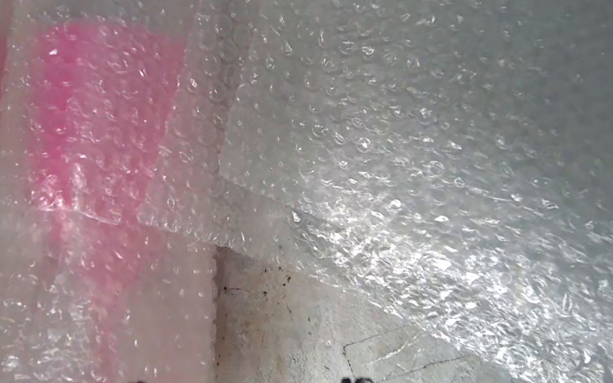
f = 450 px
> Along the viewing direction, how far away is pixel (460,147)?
20.1 cm
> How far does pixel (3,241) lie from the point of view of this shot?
16.6 cm
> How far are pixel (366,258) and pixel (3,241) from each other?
15.7 cm
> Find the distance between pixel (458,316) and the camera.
20.3 cm
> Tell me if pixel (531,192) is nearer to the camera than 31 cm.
yes
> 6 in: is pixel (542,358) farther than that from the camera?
yes
